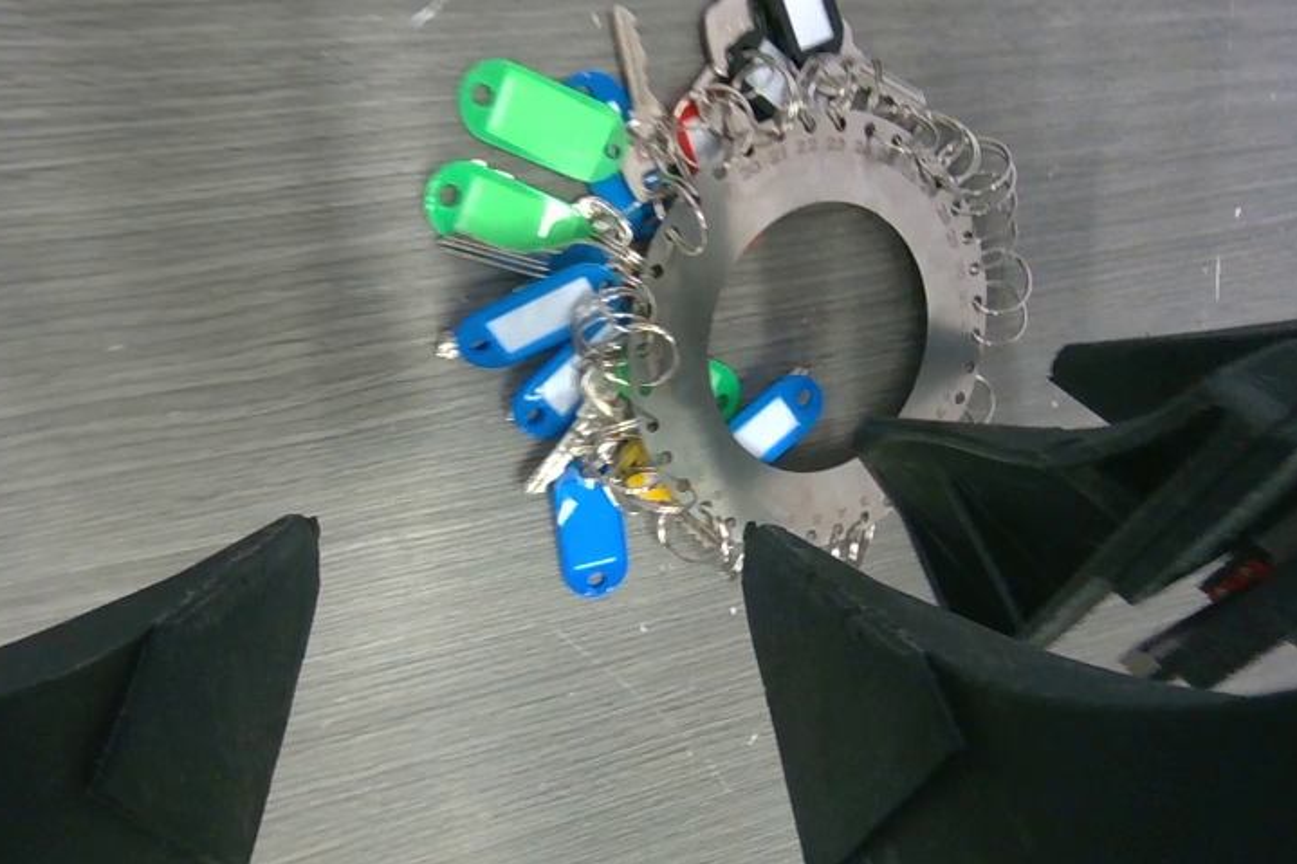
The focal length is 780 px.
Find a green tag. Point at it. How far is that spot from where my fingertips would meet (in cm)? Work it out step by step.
Where the fingertips would meet: at (527, 531), depth ≈ 14.9 cm
Green tag: at (527, 116), depth ≈ 20.8 cm
Forward = object depth − fingertip depth = 20.8 − 14.9 = 5.9 cm
Right of the fingertips ≈ -0.1 cm
Down from the fingertips ≈ -10.4 cm
Distance = √(forward² + right² + down²) = √(5.9² + (-0.1)² + (-10.4)²) = 12.0 cm
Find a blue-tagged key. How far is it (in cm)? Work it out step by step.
Position in the image: (778, 419)
Edge pixels: (746, 449), (814, 381)
Size in pixels = √((814 − 746)² + (449 − 381)²) = 96 px
Physical size ≈ 3.0 cm
Depth = focal length × physical size ÷ size in pixels = 780 × 3.0 ÷ 96 = 24.4 cm
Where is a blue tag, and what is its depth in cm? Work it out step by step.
Position in the image: (516, 325)
Edge pixels: (461, 355), (614, 278)
Size in pixels = √((614 − 461)² + (355 − 278)²) = 171 px
Physical size ≈ 4.8 cm
Depth = focal length × physical size ÷ size in pixels = 780 × 4.8 ÷ 171 = 21.9 cm
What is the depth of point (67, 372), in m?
0.199
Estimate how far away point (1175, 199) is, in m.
0.286
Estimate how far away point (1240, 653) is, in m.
0.164
